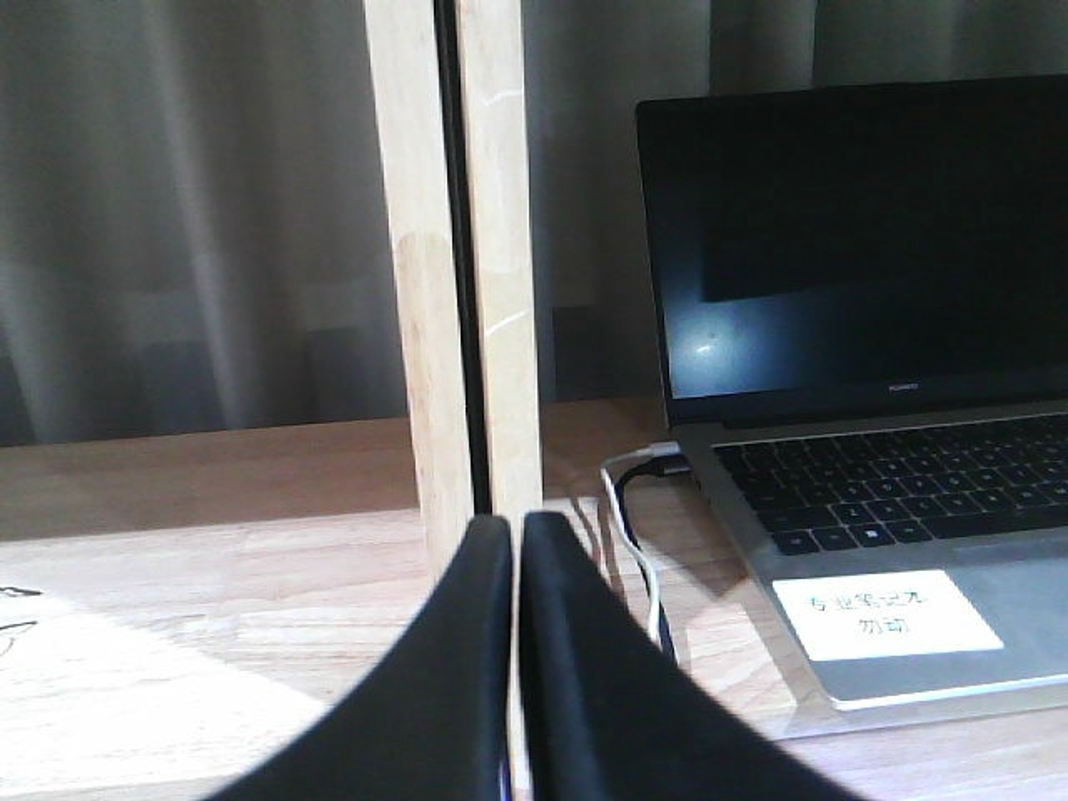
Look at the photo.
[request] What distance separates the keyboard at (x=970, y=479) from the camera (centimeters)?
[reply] 43.4
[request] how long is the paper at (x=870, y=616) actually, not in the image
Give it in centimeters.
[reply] 7.5
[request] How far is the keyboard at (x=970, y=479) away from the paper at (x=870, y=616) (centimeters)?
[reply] 13.6
